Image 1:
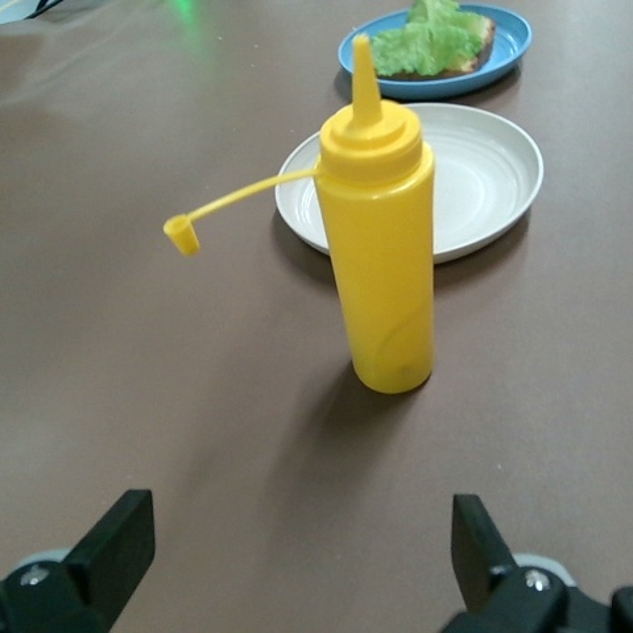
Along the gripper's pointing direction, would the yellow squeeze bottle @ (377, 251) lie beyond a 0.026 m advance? yes
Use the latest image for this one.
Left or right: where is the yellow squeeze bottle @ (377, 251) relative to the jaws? right
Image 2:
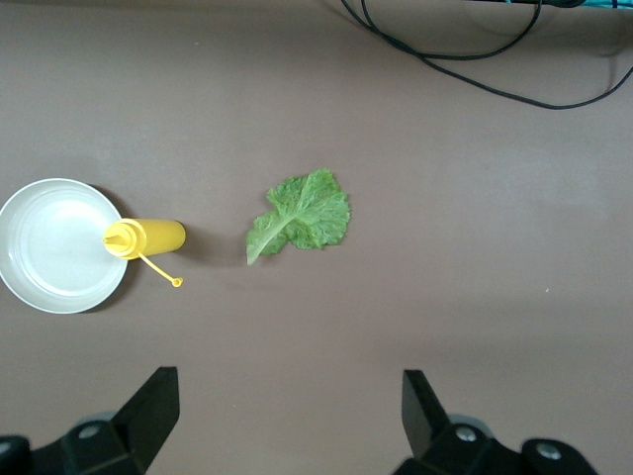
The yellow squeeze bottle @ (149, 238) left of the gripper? yes
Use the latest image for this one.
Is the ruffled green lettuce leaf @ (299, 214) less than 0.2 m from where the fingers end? no
